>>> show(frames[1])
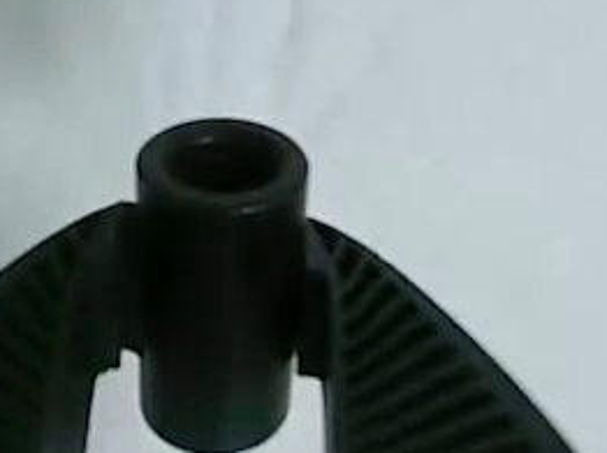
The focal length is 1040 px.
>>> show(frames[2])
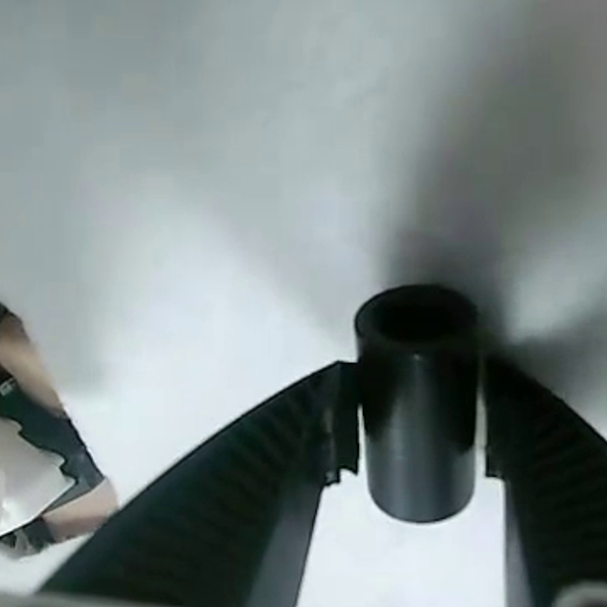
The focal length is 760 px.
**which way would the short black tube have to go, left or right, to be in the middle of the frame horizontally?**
left

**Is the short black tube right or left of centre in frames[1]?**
left

